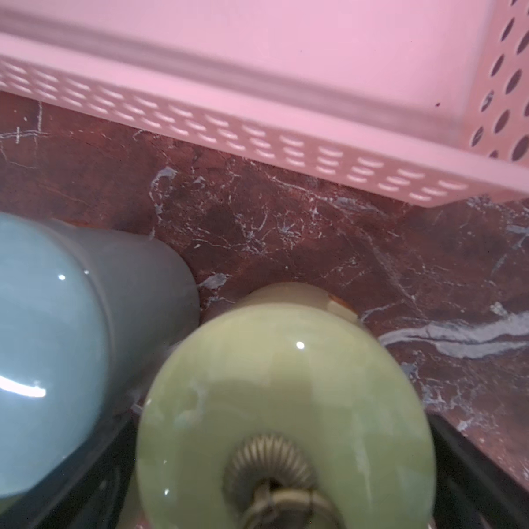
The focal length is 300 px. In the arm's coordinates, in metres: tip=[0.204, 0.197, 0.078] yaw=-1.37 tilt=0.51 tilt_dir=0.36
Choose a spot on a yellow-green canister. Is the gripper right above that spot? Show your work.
Yellow-green canister: at (284, 366)
Going straight down, the gripper lands at: (276, 430)
Offset right in the image ≈ 0.004 m
Offset up in the image ≈ 0.026 m
Image right, in the arm's axes = (cos(yaw), sin(yaw)) = (cos(-1.37), sin(-1.37)) = (0.199, -0.980)
Image up, in the arm's axes = (-sin(yaw), cos(yaw)) = (0.980, 0.199)
Move = offset right × image right + offset up × image up = 0.004 × (0.199, -0.980) + 0.026 × (0.980, 0.199) = (0.026, 0.001) m
Goal = tip + move = (0.204, 0.197) + (0.026, 0.001) = (0.230, 0.198) m
Distance to move = √(0.026² + 0.001²) = 0.026 m
Lined up (within 0.02 m)? 0.026 ≥ 0.02, so no
